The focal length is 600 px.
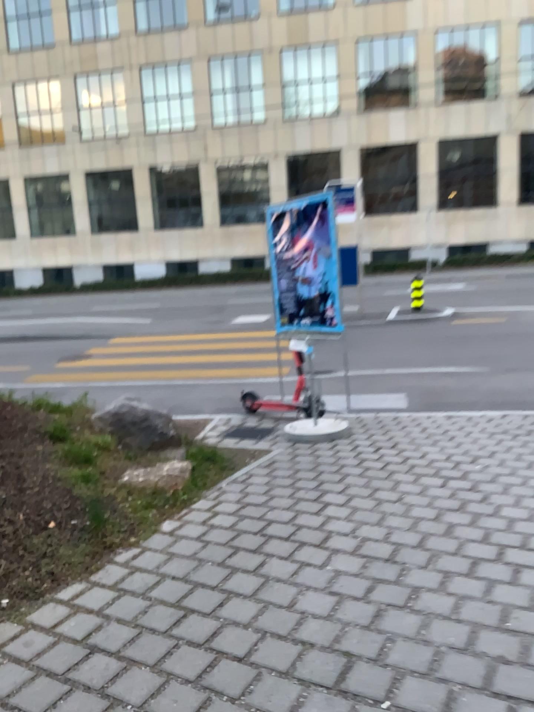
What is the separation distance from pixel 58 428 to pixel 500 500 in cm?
316

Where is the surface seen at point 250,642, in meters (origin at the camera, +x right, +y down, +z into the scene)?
(-0.06, 1.22, 2.48)

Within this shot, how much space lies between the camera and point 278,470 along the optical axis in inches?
181

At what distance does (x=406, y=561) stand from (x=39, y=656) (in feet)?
5.78

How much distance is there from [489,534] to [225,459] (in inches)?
87.9

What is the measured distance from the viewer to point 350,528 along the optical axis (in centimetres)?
347

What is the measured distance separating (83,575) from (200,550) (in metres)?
0.62

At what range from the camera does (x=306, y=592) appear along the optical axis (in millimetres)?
2818

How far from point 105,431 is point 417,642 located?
300cm

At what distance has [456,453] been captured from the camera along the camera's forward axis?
4777 mm

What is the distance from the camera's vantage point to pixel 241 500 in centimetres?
397

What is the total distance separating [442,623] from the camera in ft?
8.28

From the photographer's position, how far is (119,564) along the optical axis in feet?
10.4

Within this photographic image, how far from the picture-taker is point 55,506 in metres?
3.58

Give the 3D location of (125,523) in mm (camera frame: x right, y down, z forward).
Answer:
(-828, 1029, 3520)

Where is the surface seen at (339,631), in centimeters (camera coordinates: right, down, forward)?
(31, 119, 252)

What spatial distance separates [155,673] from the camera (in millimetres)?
2320
